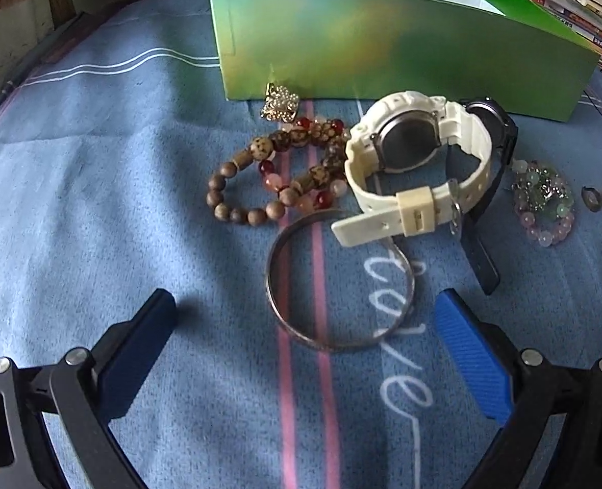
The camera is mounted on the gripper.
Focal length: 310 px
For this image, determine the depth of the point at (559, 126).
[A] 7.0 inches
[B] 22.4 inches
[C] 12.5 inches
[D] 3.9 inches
[A]
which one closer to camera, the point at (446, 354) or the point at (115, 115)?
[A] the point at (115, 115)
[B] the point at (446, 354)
[B]
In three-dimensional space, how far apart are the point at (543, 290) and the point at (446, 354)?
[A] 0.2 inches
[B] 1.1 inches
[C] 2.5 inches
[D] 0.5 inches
[C]
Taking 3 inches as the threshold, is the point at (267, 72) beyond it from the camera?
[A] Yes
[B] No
[A]
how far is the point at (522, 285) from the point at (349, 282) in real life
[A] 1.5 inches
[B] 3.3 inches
[B]
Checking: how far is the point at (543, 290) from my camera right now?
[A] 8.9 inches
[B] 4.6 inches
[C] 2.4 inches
[B]
